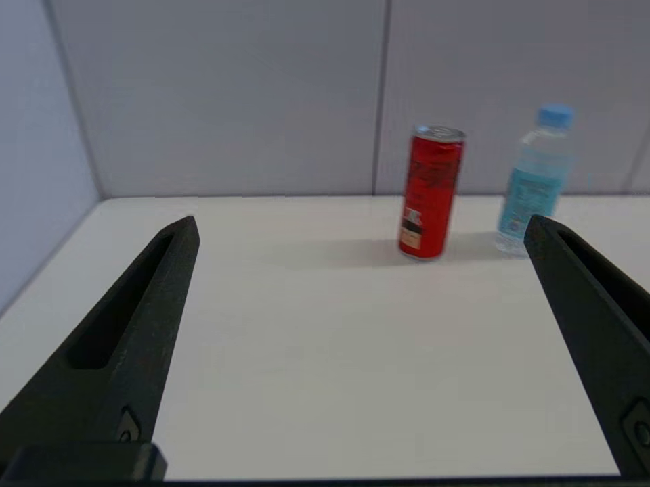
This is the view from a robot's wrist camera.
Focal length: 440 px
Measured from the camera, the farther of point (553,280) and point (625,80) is point (625,80).
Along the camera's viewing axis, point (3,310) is 44cm out.
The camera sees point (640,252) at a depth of 54cm.
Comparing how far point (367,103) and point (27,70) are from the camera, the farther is point (367,103).
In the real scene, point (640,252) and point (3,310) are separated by 73cm, point to point.
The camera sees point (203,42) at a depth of 55cm.
